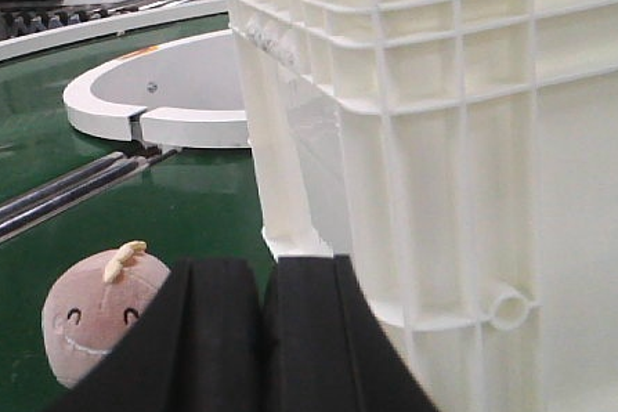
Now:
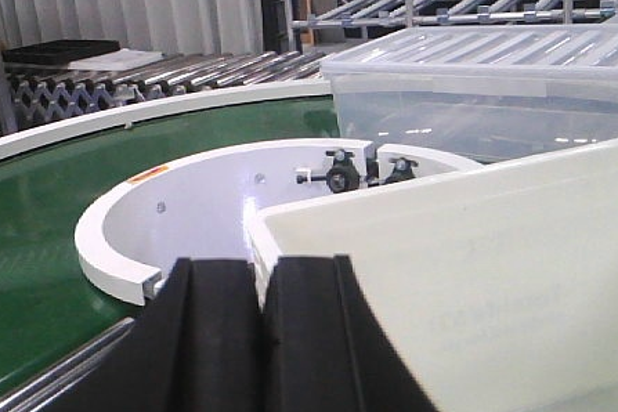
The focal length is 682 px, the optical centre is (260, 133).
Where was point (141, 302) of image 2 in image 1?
[129, 138]
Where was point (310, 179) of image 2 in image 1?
hidden
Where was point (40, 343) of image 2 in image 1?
[28, 175]
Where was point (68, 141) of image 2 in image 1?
[59, 48]
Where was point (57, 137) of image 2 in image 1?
[48, 44]
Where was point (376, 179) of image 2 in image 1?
hidden
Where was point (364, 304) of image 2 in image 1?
on the gripper
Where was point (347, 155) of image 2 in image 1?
hidden
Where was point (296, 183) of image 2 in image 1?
hidden
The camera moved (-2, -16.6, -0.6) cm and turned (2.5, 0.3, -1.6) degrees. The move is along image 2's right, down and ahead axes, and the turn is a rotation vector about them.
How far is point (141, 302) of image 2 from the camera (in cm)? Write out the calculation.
Match in image 1: (129, 138)
Lens distortion: small
With the camera's turn undone = (129, 138) rotated by (-2.5, -0.3, 1.6) degrees = (125, 164)
Shift in y = 164 - 302 = -138 px
Pixels from centre = 164 - 133 = 31 px
Depth = (focal length * move down - pixels from centre * move ahead) / shift = (682 * (-16.6) - 31 * (-0.6)) / (-138) = (-11321.2 - (-18.6)) / (-138) = -11302.6 / (-138) = 81.9 cm
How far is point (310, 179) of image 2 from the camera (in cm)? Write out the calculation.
Match in image 1: hidden, so can't triangulate
Depth by eye ≈ 125.4 cm
